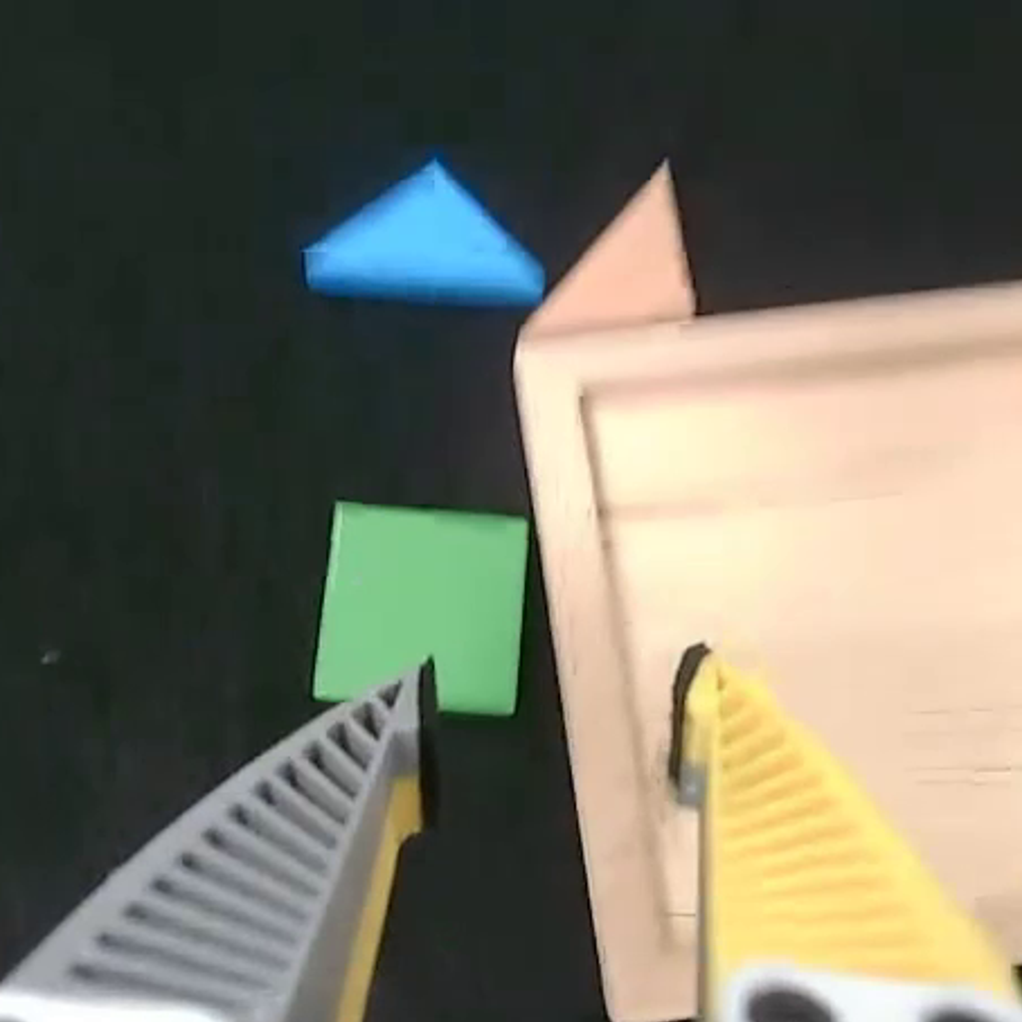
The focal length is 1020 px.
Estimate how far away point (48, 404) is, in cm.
19.5
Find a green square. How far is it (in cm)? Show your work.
Pixel: (422, 604)
Edge pixels: (322, 600), (523, 618)
Apparent size = √((523 - 322)² + (618 - 600)²) = 202 px
Real size ≈ 3.5 cm
Distance from the camera = focal length · real size / apparent size = 1020 · 3.5 / 202 = 17.7 cm
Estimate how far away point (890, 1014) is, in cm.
7.3
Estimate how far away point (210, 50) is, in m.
0.22
